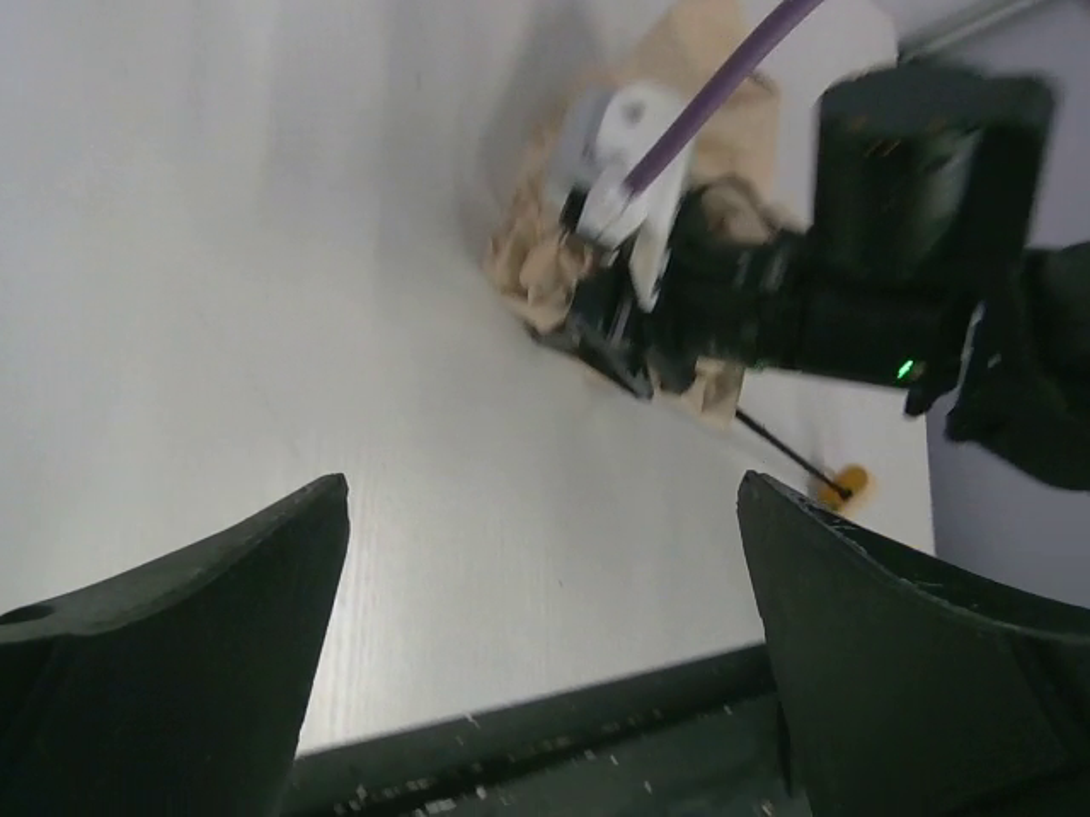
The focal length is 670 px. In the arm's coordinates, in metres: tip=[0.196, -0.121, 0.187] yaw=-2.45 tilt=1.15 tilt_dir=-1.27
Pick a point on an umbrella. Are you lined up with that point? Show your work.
Umbrella: pixel (722, 89)
Going straight down, the gripper lands at: (275, 498)
Gap right in the picture ≈ 0.053 m
Gap up in the picture ≈ 0.112 m
Picture right, in the arm's axes = (cos(yaw), sin(yaw)) = (cos(-2.45), sin(-2.45)) = (-0.770, -0.638)
Picture up, in the arm's axes = (-sin(yaw), cos(yaw)) = (0.638, -0.770)
Move = gap right × picture right + gap up × picture up = 0.053 × (-0.770, -0.638) + 0.112 × (0.638, -0.770) = (0.031, -0.120) m
New position = tip + move = (0.196, -0.121) + (0.031, -0.120) = (0.227, -0.241) m
Length of the move = √(0.031² + (-0.120)²) = 0.124 m
Lined up (within 0.02 m)? 0.124 ≥ 0.02, so no
